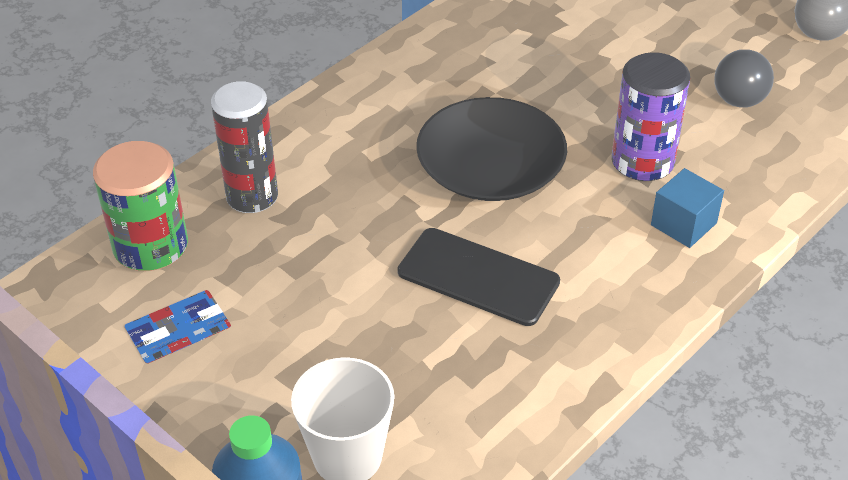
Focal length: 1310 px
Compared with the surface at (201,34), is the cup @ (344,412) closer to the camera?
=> yes
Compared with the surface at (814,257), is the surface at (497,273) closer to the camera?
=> yes
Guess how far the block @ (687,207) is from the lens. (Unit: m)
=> 1.26 m
